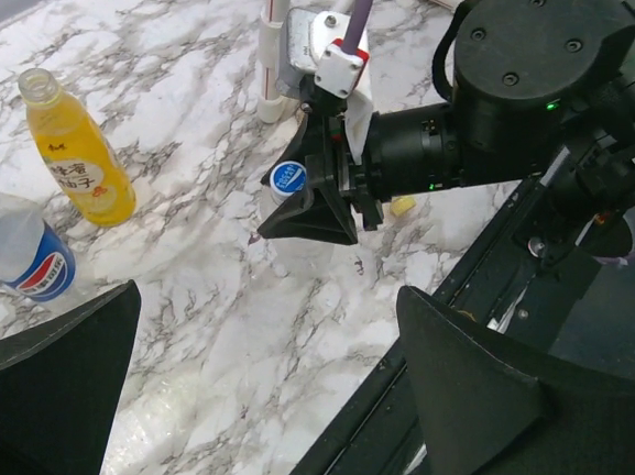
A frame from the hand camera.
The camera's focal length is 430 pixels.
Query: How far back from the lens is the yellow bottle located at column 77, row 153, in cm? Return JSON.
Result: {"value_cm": 40.2}
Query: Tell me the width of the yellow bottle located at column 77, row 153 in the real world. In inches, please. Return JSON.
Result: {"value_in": 2.3}
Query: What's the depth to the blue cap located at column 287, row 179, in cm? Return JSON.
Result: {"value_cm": 31.3}
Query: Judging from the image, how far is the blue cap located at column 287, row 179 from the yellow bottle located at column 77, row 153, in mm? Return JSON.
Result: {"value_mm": 219}
